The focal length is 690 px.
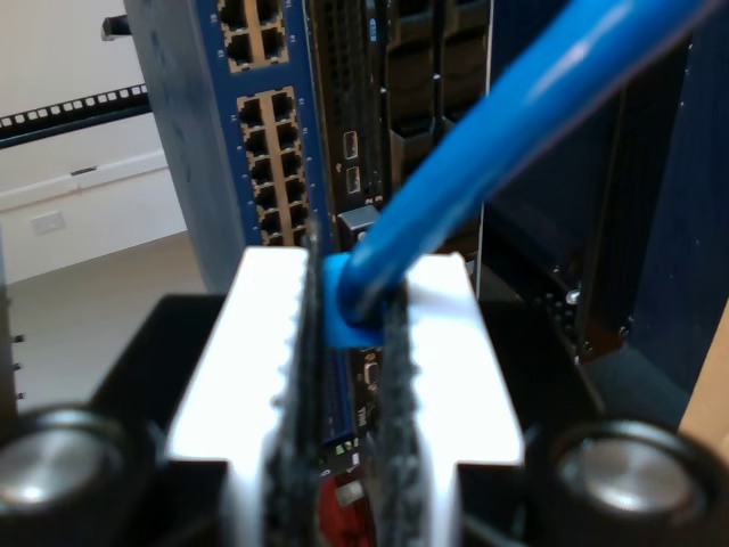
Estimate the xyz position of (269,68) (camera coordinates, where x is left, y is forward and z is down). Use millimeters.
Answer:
(44, 296, -86)

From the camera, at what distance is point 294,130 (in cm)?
31.5

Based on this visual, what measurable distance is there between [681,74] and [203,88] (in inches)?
10.46

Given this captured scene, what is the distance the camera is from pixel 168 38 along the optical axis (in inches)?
13.53

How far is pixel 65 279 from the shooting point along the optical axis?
301.5 cm

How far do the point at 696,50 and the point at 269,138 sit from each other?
9.58 inches

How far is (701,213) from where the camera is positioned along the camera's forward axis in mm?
415

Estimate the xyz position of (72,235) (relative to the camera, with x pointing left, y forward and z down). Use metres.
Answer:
(1.255, 2.921, -0.149)

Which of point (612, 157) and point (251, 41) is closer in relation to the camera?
point (251, 41)

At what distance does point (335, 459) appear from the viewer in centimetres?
44.4

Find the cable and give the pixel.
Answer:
(502,127)

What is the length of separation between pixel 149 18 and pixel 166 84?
3.6cm

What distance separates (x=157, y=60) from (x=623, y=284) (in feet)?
1.08

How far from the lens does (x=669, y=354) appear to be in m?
0.48

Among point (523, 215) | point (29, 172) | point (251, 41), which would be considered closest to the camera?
point (251, 41)

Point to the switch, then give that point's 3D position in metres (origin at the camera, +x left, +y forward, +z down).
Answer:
(267,137), at (0.047, 0.311, -0.060)

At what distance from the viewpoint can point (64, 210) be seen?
9.369ft

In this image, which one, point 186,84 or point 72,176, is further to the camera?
point 72,176

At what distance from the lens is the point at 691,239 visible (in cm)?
42.8
